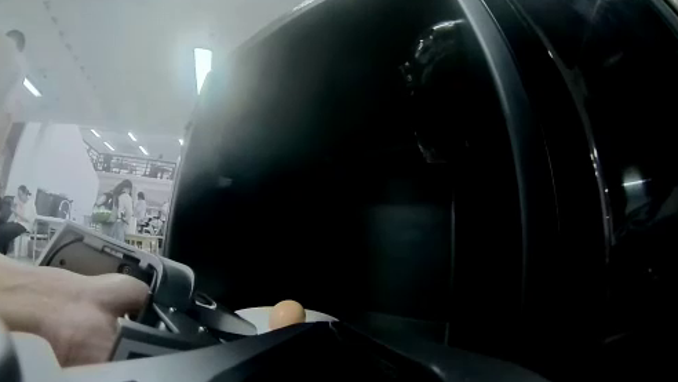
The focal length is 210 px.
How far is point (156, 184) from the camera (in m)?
3.305
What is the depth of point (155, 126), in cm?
282.1
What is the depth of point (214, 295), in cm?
25.8
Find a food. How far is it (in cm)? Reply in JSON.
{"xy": [285, 313], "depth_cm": 21.9}
